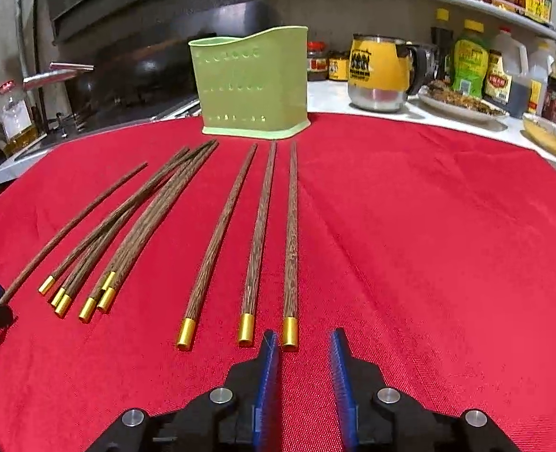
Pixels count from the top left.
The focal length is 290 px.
Does the gap between the lens and pixel x=466, y=103 exceed 80 centimetres?
A. Yes B. No
B
Does pixel x=430, y=407 or pixel x=78, y=260 sit farther from the camera?
A. pixel x=430, y=407 B. pixel x=78, y=260
B
How long would a straight line from pixel x=78, y=260 to pixel x=430, y=407 be?
A. 25.2 centimetres B. 46.0 centimetres
A
Determine whether pixel x=516, y=410 or pixel x=374, y=221 is closer to the camera.
A. pixel x=374, y=221 B. pixel x=516, y=410
B
